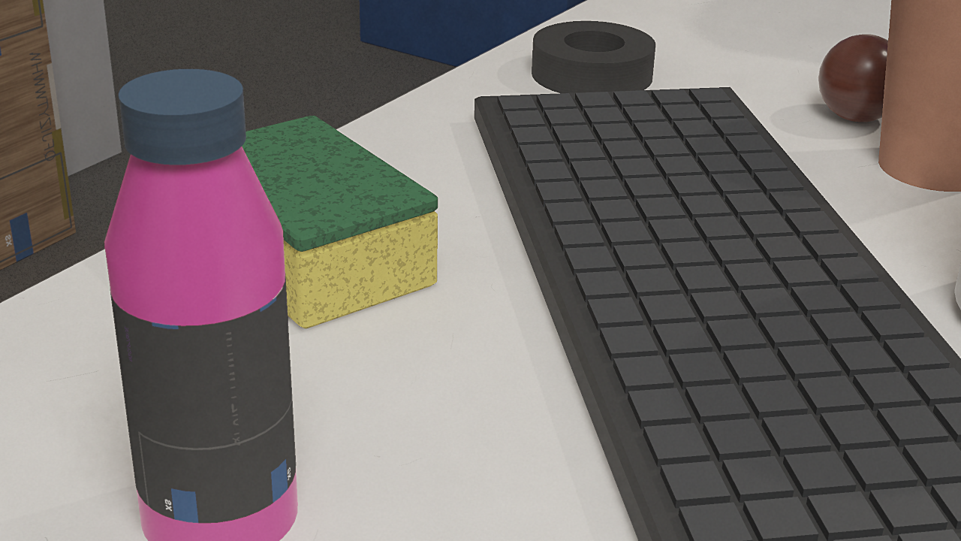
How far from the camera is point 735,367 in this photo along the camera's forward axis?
17.17 inches

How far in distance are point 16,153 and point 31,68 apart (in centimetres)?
13.5

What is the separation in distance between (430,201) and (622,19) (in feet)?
1.110

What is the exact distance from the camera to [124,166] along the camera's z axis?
245.7 cm

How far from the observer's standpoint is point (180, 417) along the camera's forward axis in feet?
1.143

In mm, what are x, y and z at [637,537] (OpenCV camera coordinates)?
(46, 78, 388)

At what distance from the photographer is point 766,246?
50.9 cm

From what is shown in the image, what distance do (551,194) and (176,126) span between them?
0.250 meters

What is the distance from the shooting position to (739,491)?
1.249 feet

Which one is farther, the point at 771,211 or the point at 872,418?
the point at 771,211

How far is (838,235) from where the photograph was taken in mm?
519

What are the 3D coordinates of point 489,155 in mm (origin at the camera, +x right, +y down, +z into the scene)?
(4, -53, 610)

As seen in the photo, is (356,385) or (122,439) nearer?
(122,439)

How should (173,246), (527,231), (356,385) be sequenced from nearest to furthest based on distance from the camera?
(173,246)
(356,385)
(527,231)

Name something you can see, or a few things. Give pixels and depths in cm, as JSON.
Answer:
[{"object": "keyboard", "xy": [727, 324], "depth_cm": 46.0}, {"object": "bottle", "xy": [201, 316], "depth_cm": 33.4}]

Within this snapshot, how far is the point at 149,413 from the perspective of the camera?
35.2cm

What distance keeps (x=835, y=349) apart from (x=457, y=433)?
13.1cm

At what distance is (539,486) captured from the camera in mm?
407
